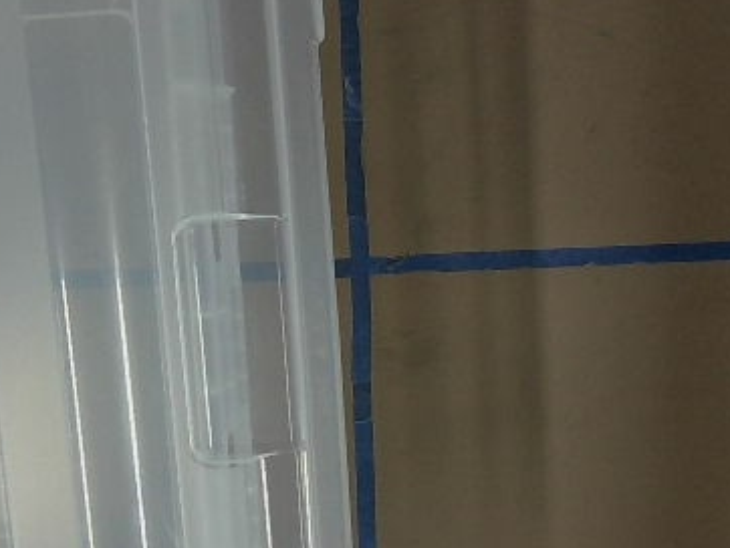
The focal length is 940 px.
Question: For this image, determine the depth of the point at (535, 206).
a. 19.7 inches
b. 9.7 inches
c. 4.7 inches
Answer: a.

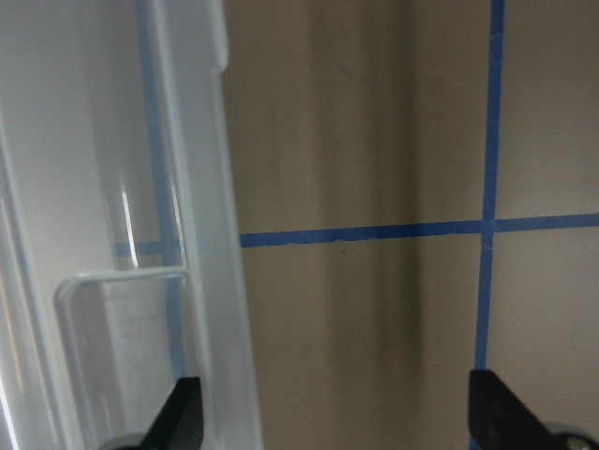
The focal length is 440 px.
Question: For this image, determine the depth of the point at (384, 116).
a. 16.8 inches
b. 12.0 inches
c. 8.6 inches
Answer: b.

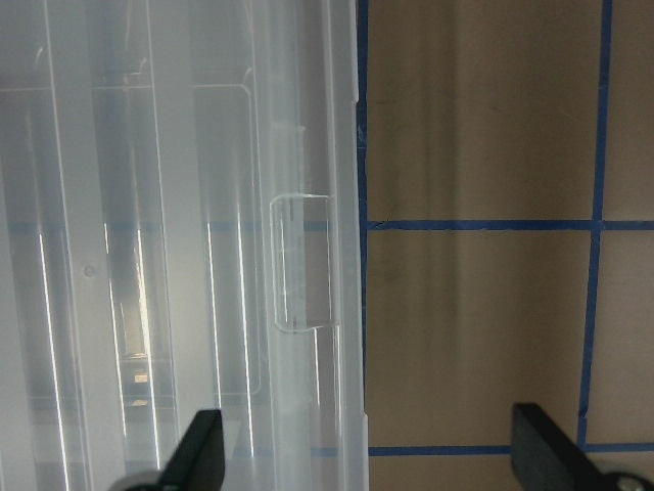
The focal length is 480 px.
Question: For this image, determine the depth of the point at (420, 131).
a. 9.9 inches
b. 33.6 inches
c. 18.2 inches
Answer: c.

